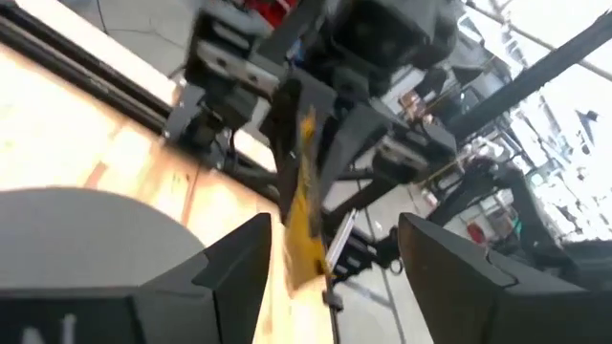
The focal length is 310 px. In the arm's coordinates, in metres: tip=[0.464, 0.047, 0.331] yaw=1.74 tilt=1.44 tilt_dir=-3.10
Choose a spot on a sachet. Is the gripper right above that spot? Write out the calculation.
Sachet: pixel (305, 200)
Going straight down, the gripper lands at: (307, 252)
Offset right in the picture ≈ -0.008 m
Offset up in the picture ≈ 0.021 m
Picture right, in the arm's axes = (cos(yaw), sin(yaw)) = (cos(1.74), sin(1.74)) = (-0.168, 0.986)
Picture up, in the arm's axes = (-sin(yaw), cos(yaw)) = (-0.986, -0.168)
Move = offset right × picture right + offset up × picture up = -0.008 × (-0.168, 0.986) + 0.021 × (-0.986, -0.168) = (-0.019, -0.011) m
Target = tip + move = (0.464, 0.047) + (-0.019, -0.011) = (0.445, 0.036) m
Distance to move = √((-0.019)² + (-0.011)²) = 0.022 m
Lined up (within 0.02 m)? 0.022 ≥ 0.02, so no
